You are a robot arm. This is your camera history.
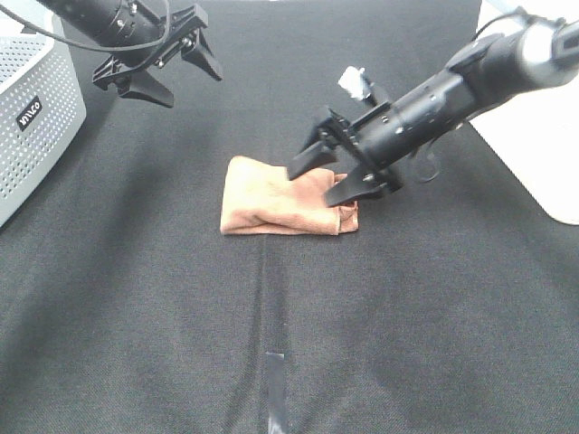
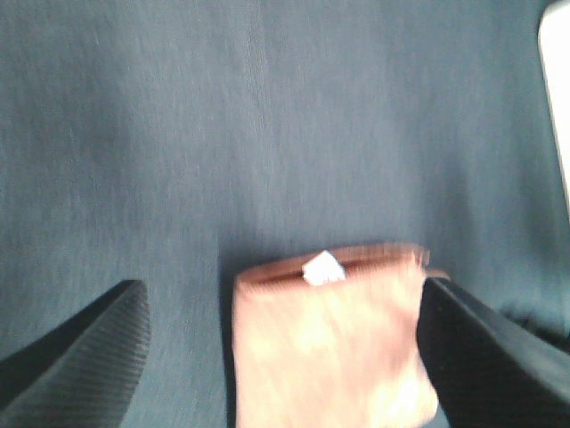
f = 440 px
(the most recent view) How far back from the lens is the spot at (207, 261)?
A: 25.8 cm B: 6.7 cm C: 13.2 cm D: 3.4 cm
A
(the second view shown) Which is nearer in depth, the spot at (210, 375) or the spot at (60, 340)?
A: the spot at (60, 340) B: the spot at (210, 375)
A
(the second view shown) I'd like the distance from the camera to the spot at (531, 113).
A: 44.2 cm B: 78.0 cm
A
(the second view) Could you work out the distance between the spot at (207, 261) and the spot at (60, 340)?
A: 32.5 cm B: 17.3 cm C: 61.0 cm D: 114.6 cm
B
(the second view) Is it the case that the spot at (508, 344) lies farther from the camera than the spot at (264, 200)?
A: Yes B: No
B
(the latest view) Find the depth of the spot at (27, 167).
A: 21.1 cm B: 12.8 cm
A
